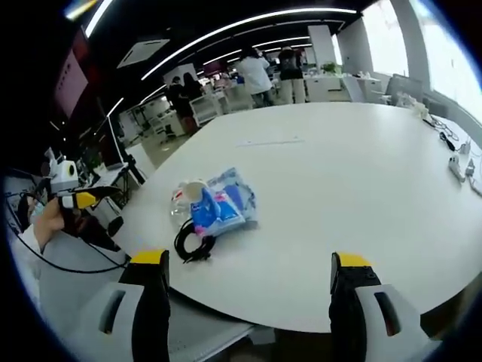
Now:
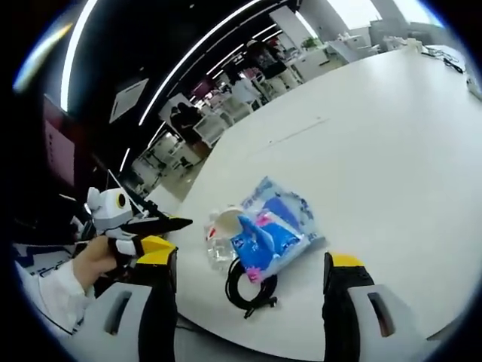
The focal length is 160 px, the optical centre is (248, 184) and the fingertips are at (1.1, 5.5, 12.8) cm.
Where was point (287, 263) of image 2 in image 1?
[226, 230]
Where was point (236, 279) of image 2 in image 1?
[185, 235]
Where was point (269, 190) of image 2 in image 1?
[231, 178]
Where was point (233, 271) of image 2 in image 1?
[185, 228]
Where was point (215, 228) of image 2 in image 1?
[182, 192]
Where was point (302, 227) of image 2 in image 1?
[244, 211]
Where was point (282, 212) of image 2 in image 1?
[235, 196]
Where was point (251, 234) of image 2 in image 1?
[207, 204]
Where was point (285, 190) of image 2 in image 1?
[243, 182]
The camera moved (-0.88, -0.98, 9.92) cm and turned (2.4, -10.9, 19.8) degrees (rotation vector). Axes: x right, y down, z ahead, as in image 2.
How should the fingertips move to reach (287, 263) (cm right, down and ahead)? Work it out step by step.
Same point in image 1: (226, 230)
Lens distortion: too large to triangulate
Depth ~ 20.7 cm
Right of the camera ~ 5.7 cm
Down from the camera ~ 11.6 cm
From the fingertips = (right, down, depth) - fingertips = (5.7, 11.6, 20.7) - (1.1, 5.5, 12.8) = (4.6, 6.1, 7.9) cm
Between the fingers? no
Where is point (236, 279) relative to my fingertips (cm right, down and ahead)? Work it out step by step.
Same point in image 1: (185, 235)
Lens distortion: too large to triangulate
Depth ~ 27.5 cm
Right of the camera ~ -2.5 cm
Down from the camera ~ 18.9 cm
From the fingertips = (right, down, depth) - fingertips = (-2.5, 18.9, 27.5) - (1.1, 5.5, 12.8) = (-3.6, 13.4, 14.7) cm
Between the fingers? no
